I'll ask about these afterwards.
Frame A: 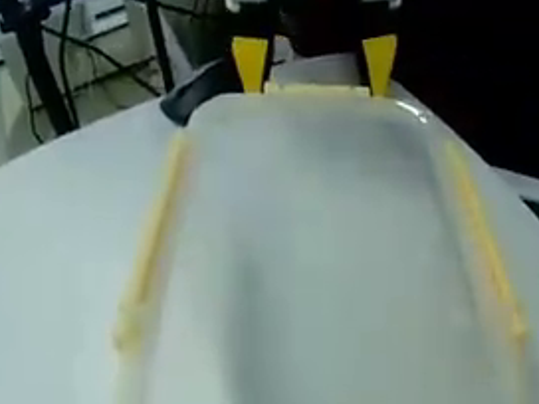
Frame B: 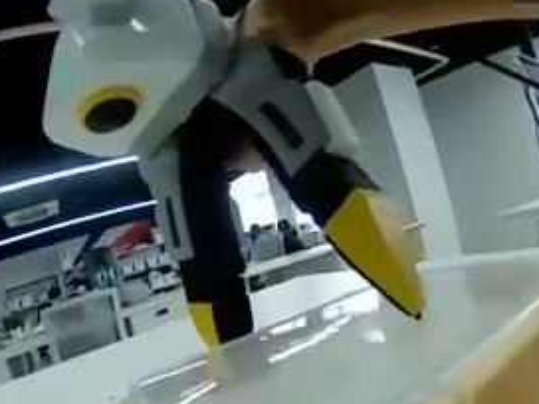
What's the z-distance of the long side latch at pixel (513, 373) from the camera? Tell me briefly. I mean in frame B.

About 3.3 inches.

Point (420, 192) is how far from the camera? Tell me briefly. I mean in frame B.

Roughly 171.1 inches from the viewpoint.

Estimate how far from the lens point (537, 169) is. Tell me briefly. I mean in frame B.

Approximately 163.4 inches.

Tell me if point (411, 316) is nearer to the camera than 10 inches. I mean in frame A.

yes

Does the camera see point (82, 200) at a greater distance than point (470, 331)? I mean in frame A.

yes

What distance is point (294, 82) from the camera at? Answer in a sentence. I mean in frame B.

It's 6.6 inches away.

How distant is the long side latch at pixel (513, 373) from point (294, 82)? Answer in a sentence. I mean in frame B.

They're about 5.2 inches apart.

